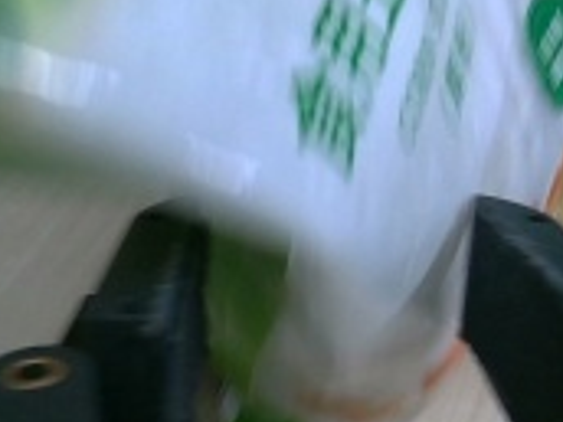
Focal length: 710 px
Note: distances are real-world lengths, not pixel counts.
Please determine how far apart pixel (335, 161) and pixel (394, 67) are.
Looks like 19 mm.
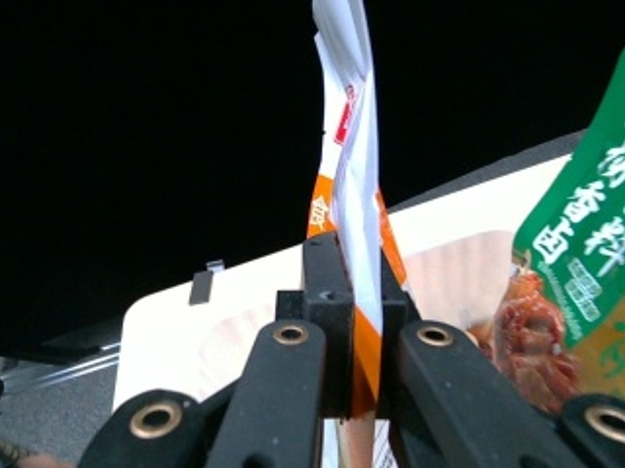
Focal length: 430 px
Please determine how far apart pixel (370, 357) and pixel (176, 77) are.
Looks like 816 mm.
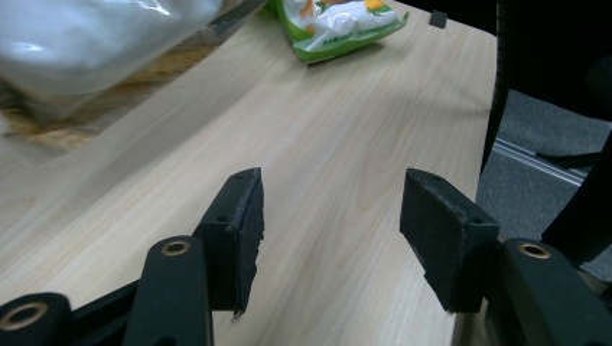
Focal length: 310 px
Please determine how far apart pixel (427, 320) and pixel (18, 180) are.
Looks like 246 mm.
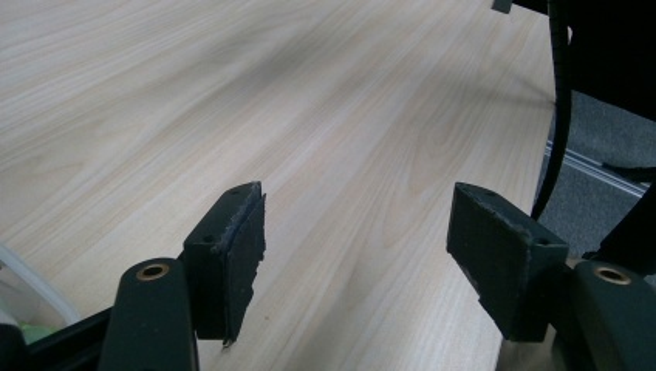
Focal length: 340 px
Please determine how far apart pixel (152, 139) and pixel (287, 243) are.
Looks like 110 mm.
